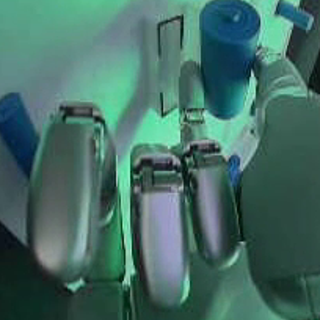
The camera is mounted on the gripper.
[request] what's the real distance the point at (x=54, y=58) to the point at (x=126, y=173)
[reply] approx. 92mm
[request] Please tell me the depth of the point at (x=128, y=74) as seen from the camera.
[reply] approx. 126mm
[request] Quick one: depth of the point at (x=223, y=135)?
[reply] approx. 264mm
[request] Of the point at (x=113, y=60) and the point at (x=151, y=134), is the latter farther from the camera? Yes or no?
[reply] yes
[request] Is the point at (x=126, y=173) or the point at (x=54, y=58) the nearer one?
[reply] the point at (x=54, y=58)
